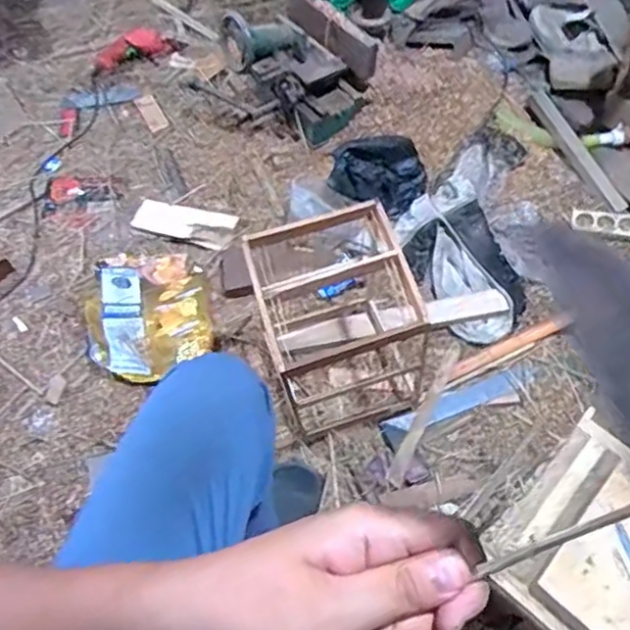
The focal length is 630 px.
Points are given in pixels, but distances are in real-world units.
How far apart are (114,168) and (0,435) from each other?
643 millimetres

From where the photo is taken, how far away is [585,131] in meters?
1.47

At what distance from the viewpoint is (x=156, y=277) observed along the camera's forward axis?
1.28 metres

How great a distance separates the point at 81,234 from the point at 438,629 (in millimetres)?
1241

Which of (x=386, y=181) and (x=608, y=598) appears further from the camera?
(x=386, y=181)

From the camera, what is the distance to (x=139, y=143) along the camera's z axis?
146.8cm

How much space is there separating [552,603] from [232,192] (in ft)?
3.31

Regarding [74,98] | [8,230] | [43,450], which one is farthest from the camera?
[74,98]

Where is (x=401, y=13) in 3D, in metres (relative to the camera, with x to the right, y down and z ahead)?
(0.214, -0.749, 1.550)

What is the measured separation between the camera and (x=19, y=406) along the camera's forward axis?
44.10 inches

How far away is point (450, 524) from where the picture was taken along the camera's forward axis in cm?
27.1

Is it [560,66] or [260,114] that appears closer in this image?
[260,114]

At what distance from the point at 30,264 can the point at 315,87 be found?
2.292ft

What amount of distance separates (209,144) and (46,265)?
17.74 inches

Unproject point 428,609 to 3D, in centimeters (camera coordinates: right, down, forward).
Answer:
(4.8, 12.6, 26.5)

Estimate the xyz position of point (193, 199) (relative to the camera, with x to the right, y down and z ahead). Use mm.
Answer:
(-265, -253, 1386)

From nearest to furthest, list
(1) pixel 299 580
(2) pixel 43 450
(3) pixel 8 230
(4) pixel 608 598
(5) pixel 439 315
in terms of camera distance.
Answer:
(1) pixel 299 580
(4) pixel 608 598
(2) pixel 43 450
(5) pixel 439 315
(3) pixel 8 230

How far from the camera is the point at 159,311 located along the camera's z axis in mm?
1223

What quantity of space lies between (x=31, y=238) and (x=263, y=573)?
4.025ft

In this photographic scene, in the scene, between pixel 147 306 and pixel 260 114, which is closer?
pixel 147 306

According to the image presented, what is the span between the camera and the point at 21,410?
3.662 feet

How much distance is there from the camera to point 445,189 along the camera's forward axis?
4.095 feet

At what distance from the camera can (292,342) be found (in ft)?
3.87
